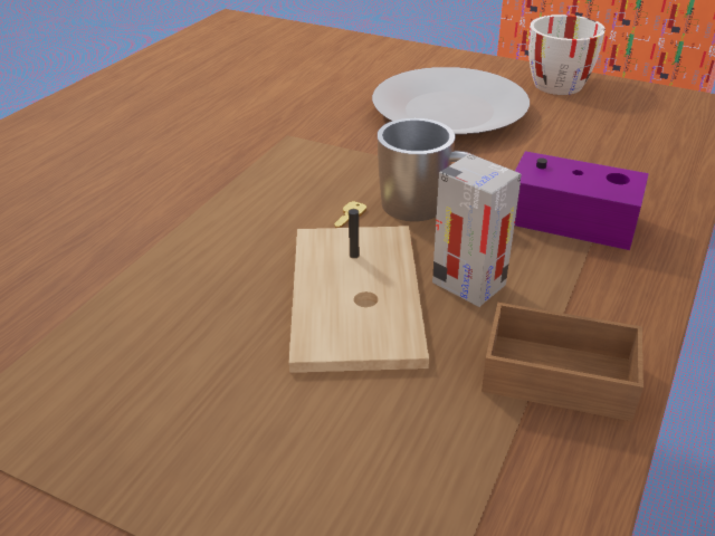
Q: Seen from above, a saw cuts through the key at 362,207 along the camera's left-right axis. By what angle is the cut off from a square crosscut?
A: 30°.
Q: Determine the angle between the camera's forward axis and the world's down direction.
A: 53°.
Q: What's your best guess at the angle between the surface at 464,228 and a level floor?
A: 90°.
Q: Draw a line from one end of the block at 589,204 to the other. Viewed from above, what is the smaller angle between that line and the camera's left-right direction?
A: 23°.
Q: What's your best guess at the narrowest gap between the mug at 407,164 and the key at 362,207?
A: 1.6 centimeters.
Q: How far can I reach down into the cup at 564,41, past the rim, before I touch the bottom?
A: 7.2 centimeters.
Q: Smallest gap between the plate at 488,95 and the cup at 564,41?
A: 3.6 centimeters.
